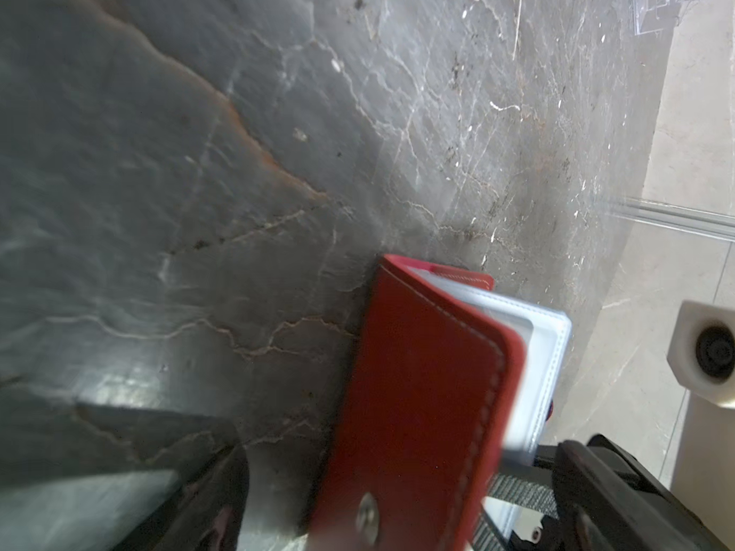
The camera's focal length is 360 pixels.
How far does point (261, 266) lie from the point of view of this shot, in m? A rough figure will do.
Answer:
0.09 meters
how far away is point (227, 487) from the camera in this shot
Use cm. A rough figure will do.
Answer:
9 centimeters
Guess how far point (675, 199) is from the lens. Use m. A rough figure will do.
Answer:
0.70 meters
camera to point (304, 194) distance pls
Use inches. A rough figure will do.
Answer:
4 inches
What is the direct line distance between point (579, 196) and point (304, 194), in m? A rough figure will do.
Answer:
0.30 meters
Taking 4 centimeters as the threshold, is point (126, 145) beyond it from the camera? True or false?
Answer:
True
